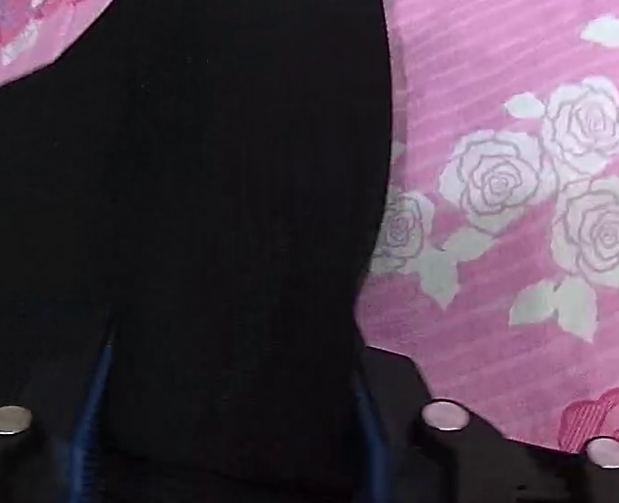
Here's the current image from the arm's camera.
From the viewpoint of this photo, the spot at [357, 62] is 0.134m away.
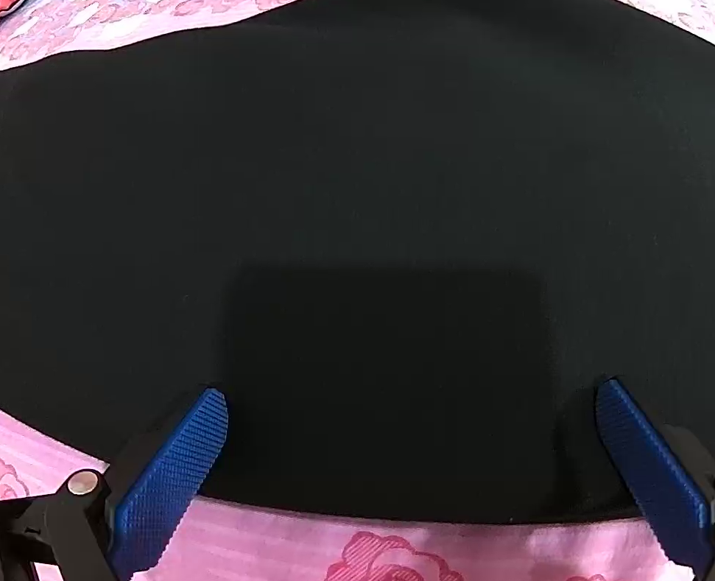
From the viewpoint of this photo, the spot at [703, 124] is 0.145m away.
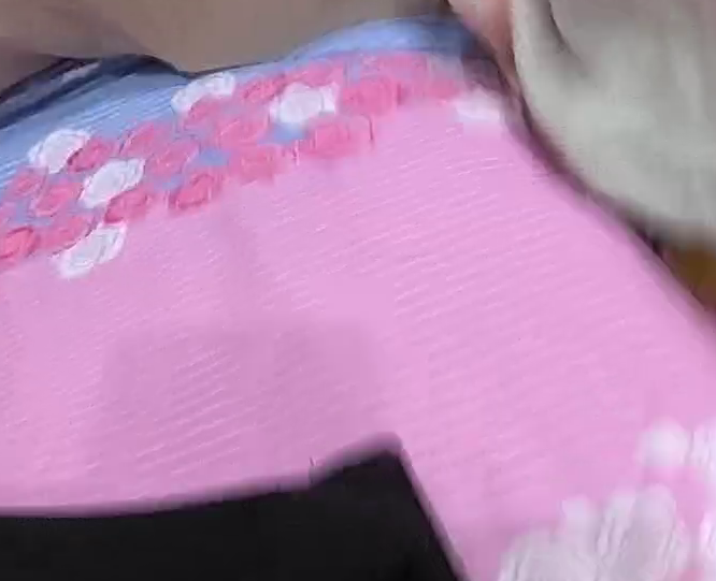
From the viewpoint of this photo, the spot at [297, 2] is 0.422m away.
